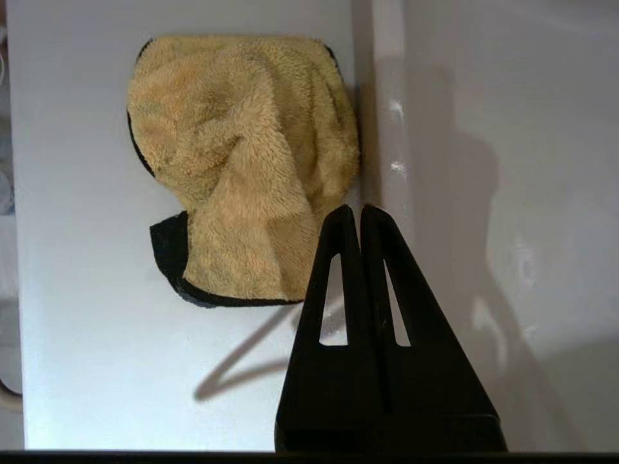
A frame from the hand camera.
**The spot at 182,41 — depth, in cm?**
25.4

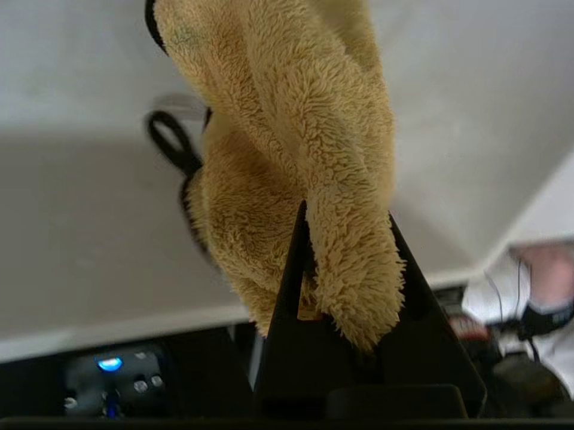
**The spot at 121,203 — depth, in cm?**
25.2

